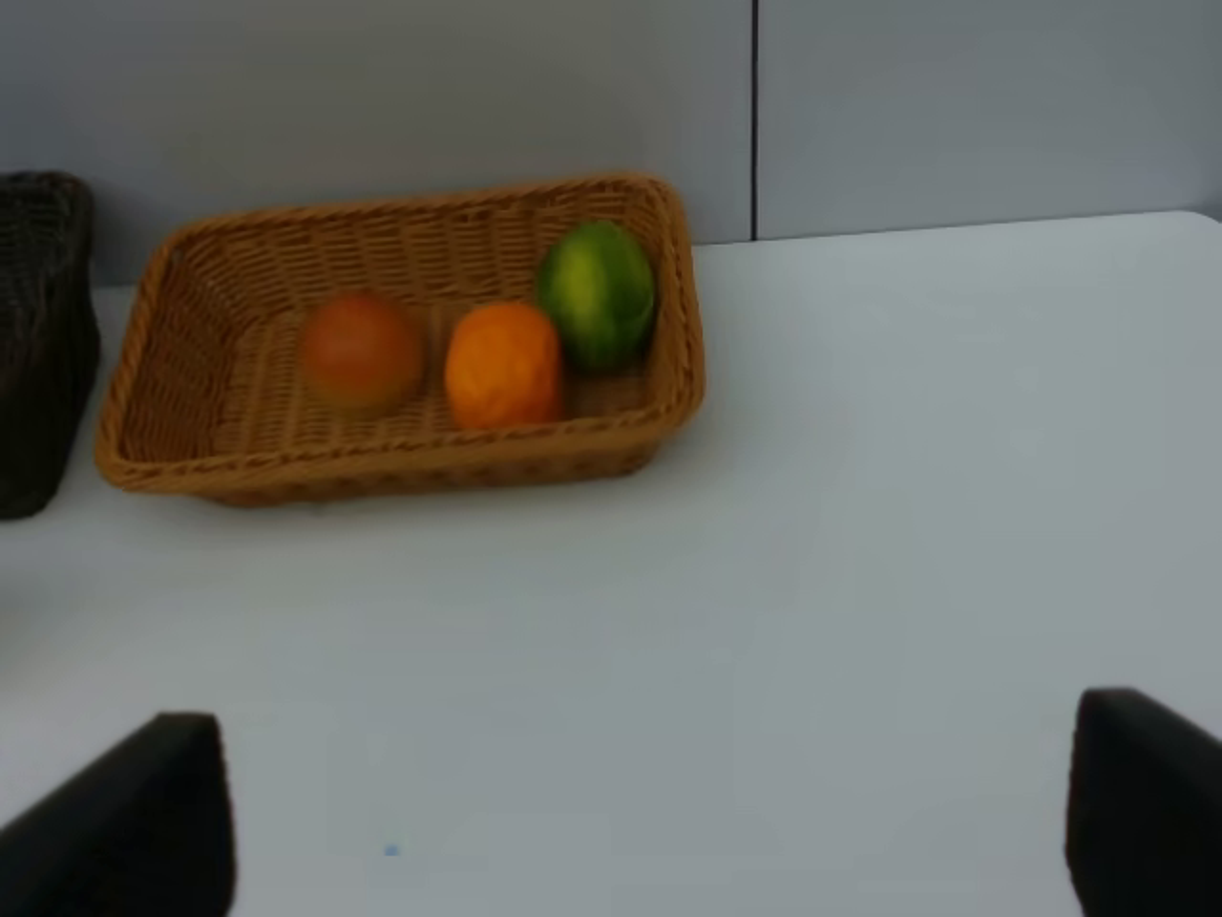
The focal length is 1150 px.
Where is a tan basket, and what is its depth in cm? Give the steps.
Pixel: (384, 461)
Opposite edges: (111, 376), (700, 317)
Span in pixels = sqrt((700 - 111)^2 + (376 - 317)^2) = 592 px
Actual span ≈ 29.6 cm
Depth = focal length * actual span / span in pixels = 1150 * 29.6 / 592 = 57.5 cm
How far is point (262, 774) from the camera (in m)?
0.51
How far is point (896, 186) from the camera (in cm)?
65.5
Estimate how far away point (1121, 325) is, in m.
0.62
